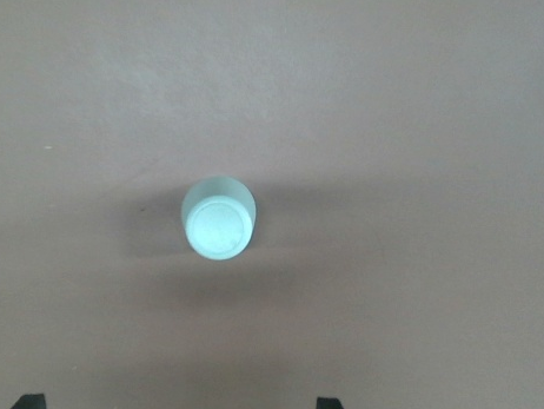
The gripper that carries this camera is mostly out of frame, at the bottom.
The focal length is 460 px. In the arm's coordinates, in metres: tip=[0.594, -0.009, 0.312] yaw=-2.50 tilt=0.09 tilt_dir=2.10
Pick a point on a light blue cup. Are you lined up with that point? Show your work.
Light blue cup: pixel (219, 204)
Spot straight below the gripper: (203, 256)
Error right in the image ≈ 0.014 m
Error up in the image ≈ 0.046 m
Image right, in the arm's axes = (cos(yaw), sin(yaw)) = (cos(-2.50), sin(-2.50)) = (-0.801, -0.598)
Image up, in the arm's axes = (-sin(yaw), cos(yaw)) = (0.598, -0.801)
Move = error right × image right + error up × image up = 0.014 × (-0.801, -0.598) + 0.046 × (0.598, -0.801) = (0.016, -0.045) m
New position = tip + move = (0.594, -0.009) + (0.016, -0.045) = (0.610, -0.054) m
Length of the move = √(0.016² + (-0.045)²) = 0.048 m
Lined up (within 0.02 m)? 0.048 ≥ 0.02, so no
